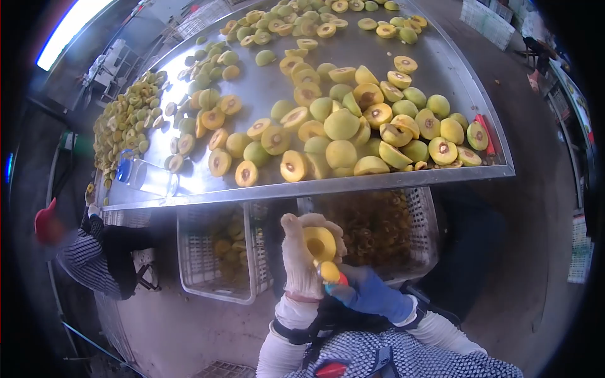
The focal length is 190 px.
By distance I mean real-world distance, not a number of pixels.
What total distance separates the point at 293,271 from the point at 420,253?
0.474 m

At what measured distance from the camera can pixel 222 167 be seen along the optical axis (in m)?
0.435

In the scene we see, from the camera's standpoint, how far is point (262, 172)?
45.0 cm

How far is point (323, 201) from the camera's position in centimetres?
73.9

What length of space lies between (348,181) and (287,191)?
0.366 feet

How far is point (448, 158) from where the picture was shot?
30.4 cm

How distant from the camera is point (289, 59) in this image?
435 mm

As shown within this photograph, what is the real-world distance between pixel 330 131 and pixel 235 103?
1.053ft

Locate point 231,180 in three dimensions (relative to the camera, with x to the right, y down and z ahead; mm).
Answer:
(-186, -35, 466)

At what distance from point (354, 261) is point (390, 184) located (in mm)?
460

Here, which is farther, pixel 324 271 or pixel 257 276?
pixel 257 276

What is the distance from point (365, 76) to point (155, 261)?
162.3 centimetres

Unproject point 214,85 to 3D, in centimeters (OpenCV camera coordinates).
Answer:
(-34.2, -41.4, 59.4)

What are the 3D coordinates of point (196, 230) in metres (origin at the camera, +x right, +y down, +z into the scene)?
(-0.470, 0.160, 0.740)

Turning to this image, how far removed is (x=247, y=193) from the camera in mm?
384

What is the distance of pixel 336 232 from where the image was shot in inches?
11.20

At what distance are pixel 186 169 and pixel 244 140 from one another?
251 mm

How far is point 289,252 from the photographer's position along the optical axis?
27.4 centimetres

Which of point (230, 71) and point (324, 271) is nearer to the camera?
point (324, 271)

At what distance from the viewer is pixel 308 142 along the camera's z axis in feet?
1.200
